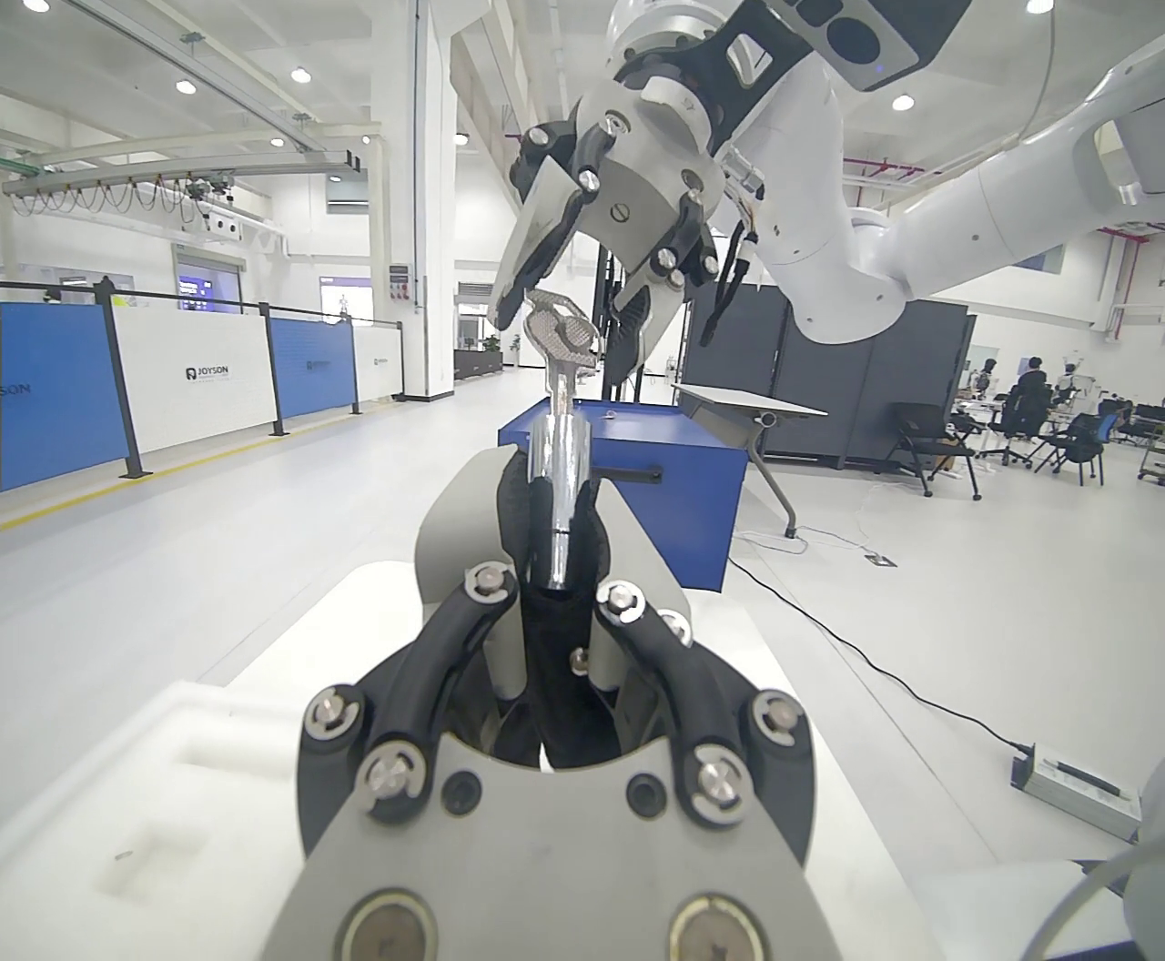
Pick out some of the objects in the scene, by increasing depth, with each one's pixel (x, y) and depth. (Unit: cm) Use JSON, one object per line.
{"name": "blue metal cabinet", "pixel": [681, 482], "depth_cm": 71.2}
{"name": "white folding table", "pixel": [738, 419], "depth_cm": 257.6}
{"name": "white barrier panel", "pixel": [189, 376], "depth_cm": 314.4}
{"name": "black office chair", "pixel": [922, 429], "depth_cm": 386.3}
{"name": "dark grey partition", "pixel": [757, 346], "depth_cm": 392.6}
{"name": "blue barrier panel", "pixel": [314, 360], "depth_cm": 453.6}
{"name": "black office chair", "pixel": [1021, 416], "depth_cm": 456.3}
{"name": "white barrier panel", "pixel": [378, 348], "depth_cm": 576.2}

